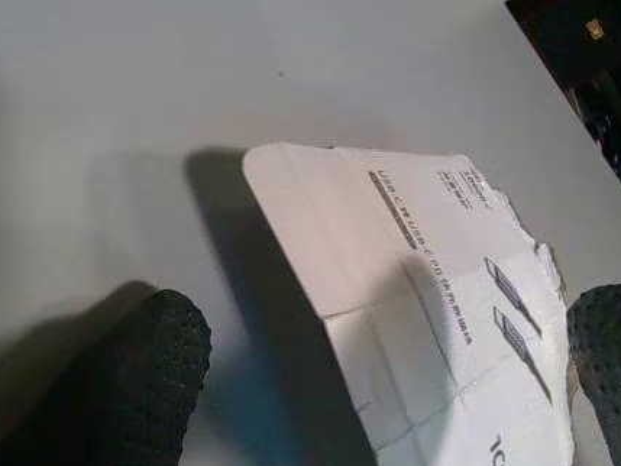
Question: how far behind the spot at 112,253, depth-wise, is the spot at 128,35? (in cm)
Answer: 2.5

